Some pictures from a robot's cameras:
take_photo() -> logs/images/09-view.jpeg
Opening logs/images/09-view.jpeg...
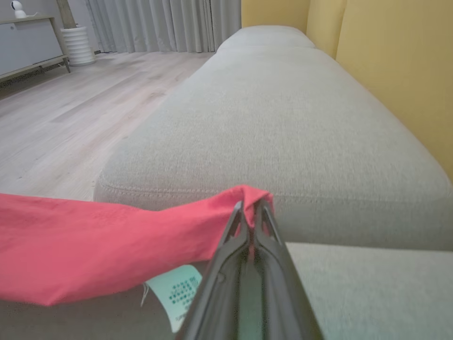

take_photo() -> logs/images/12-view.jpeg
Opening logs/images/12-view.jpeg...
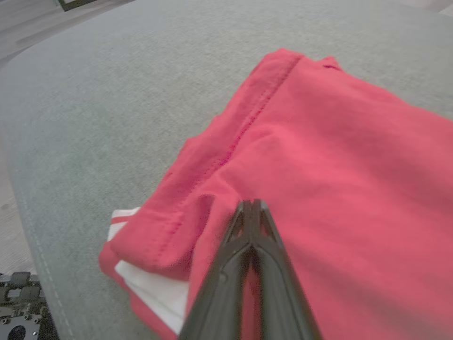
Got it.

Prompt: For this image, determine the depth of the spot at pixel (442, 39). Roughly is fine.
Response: The spot at pixel (442, 39) sits about 0.2 m away.

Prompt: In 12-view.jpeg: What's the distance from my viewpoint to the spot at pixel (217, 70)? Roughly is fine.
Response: The camera is 0.2 m from the spot at pixel (217, 70).

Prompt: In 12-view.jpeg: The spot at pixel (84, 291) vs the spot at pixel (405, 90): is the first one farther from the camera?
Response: no

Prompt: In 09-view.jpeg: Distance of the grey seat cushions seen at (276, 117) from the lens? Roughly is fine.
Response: It's about 0.4 m away.

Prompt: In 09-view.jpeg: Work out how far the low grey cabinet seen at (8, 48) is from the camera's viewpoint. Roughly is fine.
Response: Looks like 1.9 m.

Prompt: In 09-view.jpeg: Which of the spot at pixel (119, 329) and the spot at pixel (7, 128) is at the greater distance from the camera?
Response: That would be the spot at pixel (7, 128).

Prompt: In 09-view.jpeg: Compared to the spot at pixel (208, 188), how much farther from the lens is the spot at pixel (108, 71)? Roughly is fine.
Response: It's 2.2 m deeper.

